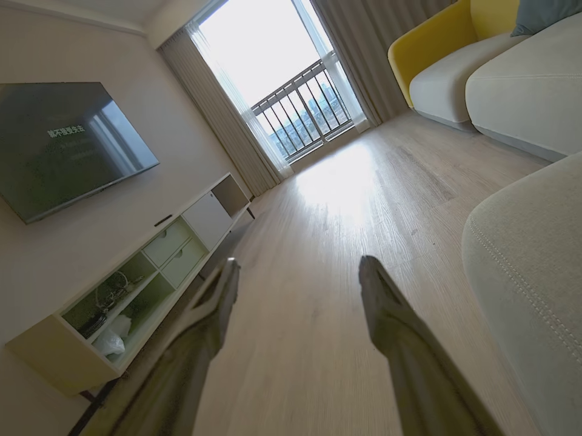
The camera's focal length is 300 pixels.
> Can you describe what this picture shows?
A tilted view of a living room with a wooden-looking floor, a television on the wall above a low cabinet, a sofa on the right, a bright window with curtains, and two gripper fingers in the foreground.
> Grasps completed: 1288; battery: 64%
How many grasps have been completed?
1288 grasps
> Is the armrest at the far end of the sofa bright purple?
No, it's yellow.
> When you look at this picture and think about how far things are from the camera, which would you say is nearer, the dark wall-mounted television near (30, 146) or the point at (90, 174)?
dark wall-mounted television near (30, 146)
